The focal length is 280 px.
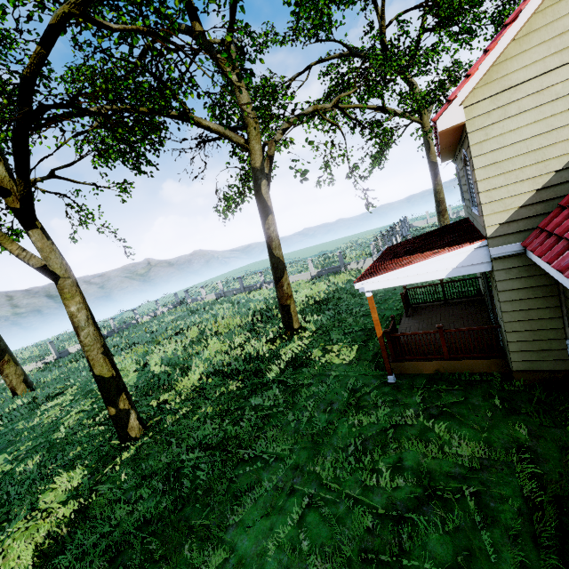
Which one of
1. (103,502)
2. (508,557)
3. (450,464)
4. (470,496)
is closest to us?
(508,557)

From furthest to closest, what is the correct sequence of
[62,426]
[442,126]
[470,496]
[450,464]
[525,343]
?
[62,426]
[525,343]
[442,126]
[450,464]
[470,496]

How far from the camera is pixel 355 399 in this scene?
808 centimetres

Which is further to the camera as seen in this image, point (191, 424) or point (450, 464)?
point (191, 424)

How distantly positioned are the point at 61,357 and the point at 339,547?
33185mm

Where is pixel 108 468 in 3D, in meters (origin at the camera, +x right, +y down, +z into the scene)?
(-5.21, 5.42, 8.41)

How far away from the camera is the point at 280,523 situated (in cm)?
526

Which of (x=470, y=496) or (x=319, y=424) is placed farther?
(x=319, y=424)

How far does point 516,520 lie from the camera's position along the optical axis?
13.8 ft

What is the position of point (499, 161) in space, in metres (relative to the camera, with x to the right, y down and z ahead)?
(4.40, -2.52, 5.83)

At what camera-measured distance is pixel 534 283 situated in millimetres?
6105

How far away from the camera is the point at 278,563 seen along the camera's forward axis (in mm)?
4617

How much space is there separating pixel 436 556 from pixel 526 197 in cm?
651

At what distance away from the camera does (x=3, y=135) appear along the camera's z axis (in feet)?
32.1

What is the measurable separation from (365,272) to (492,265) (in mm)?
3273

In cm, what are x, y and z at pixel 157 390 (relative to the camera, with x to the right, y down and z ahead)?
(-575, 482, 1291)

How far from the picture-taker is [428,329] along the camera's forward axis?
33.2 feet

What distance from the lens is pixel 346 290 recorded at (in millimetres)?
20938

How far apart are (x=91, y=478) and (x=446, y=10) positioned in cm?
3043

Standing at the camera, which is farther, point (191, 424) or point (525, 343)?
point (191, 424)

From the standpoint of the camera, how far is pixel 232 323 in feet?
62.1

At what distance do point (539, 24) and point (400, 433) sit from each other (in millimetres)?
8327

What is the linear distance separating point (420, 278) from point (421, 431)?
3.55 metres
